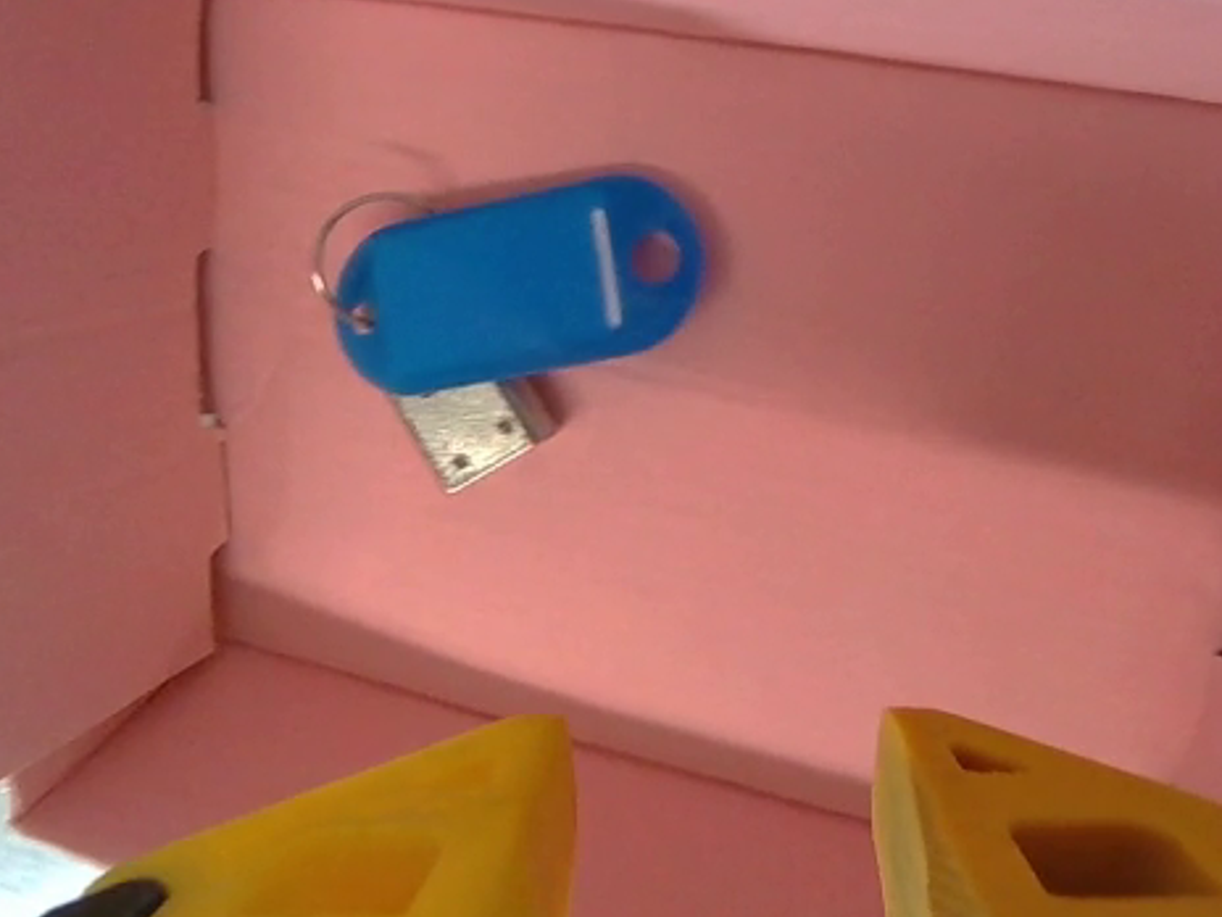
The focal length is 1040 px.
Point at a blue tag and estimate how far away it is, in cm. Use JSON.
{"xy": [578, 272], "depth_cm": 12.5}
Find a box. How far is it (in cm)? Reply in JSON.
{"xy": [1094, 93], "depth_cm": 11.2}
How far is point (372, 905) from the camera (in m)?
0.07
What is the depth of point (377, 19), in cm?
13.2
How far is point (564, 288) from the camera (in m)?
0.13
